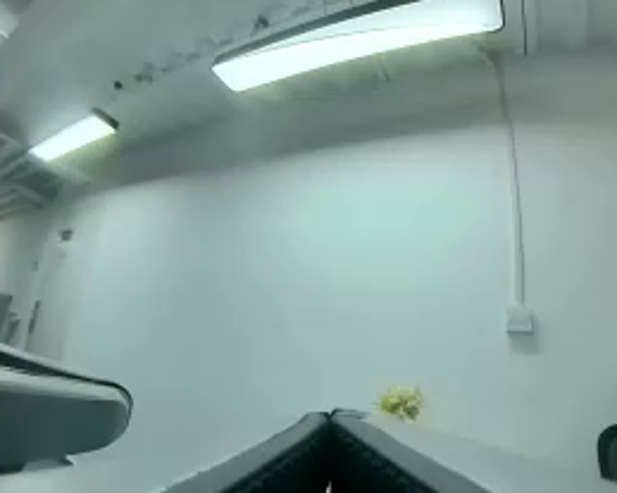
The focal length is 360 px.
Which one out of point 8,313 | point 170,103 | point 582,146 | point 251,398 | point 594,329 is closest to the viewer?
point 594,329

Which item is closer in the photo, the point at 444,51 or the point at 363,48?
the point at 363,48

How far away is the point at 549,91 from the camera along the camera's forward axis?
4.384 feet

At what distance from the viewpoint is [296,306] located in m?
1.586

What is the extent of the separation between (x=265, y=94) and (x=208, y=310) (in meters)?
1.330

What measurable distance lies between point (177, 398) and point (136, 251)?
3.511 ft

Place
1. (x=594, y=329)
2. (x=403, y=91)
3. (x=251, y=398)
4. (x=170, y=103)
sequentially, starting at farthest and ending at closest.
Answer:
(x=170, y=103) → (x=403, y=91) → (x=251, y=398) → (x=594, y=329)

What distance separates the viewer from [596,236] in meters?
1.071

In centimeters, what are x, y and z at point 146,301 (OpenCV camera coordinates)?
(-98.9, 34.0, 209.1)

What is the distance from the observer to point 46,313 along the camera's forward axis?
8.835 ft

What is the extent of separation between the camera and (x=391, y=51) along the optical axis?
5.388 feet

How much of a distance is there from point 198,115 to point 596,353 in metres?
2.576

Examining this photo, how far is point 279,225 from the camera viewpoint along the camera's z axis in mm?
1799

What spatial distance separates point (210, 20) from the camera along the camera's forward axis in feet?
5.234

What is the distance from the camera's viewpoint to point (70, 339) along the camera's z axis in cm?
238.0

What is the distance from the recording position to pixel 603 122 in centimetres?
116.7

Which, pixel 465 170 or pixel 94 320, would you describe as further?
pixel 94 320

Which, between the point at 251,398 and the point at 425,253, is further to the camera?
the point at 251,398

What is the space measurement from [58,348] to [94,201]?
1.281 metres

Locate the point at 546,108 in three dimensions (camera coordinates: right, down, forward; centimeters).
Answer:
(105.4, -60.7, 131.9)

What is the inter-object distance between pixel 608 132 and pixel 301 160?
1.480 metres

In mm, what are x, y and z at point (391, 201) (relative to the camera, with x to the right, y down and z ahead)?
(368, -199, 1538)

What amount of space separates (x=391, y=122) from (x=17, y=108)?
293.9 cm
